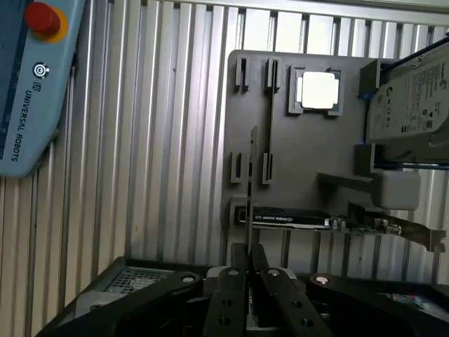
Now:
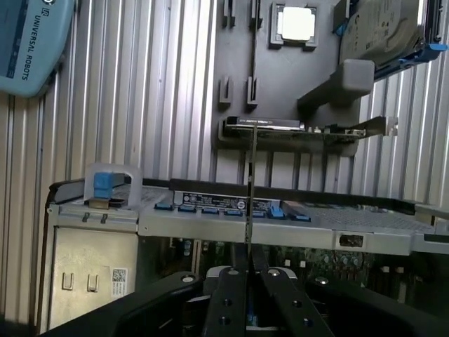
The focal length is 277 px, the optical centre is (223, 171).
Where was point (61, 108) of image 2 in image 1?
[56, 182]
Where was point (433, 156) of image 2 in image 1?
out of view
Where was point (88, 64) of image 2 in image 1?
[86, 133]
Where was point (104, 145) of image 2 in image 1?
[102, 223]
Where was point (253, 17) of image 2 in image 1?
[269, 86]
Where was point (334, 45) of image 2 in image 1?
[360, 112]
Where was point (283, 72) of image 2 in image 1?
[302, 143]
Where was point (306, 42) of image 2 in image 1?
[328, 110]
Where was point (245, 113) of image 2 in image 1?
[259, 189]
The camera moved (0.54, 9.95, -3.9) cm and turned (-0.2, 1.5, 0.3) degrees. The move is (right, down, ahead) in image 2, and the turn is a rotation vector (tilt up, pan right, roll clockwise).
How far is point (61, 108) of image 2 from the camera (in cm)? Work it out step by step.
Same point in image 1: (56, 182)
Lens distortion: small
Corrected for the turn = (56, 182) rotated by (0.2, -1.5, -0.3) degrees = (46, 182)
Parallax in y = 182 - 108 = 74 px
Pixels from centre = 182 - 171 = 11 px
Depth = (focal length × move down - pixels from centre × move ahead) / parallax = (277 × 9.95 - 11 × (-3.9)) / 74 = (2756.15 - (-42.9)) / 74 = 2799.05 / 74 = 37.8 cm
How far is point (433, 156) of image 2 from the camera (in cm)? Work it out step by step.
Same point in image 1: out of view, so can't triangulate
Depth by eye ≈ 40.4 cm
